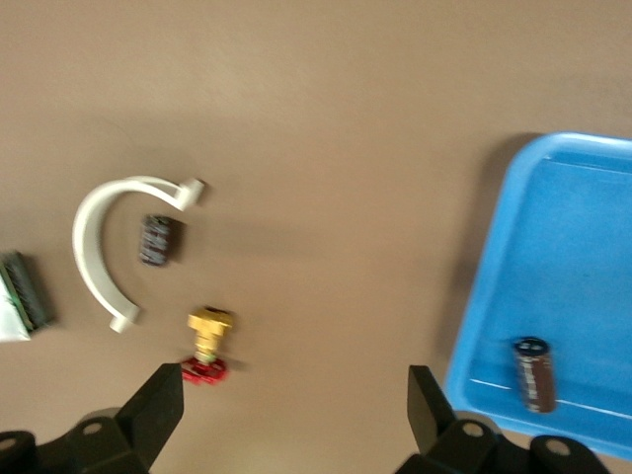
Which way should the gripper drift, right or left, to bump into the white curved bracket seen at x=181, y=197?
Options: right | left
left

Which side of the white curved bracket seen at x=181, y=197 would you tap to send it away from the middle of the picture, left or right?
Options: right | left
right

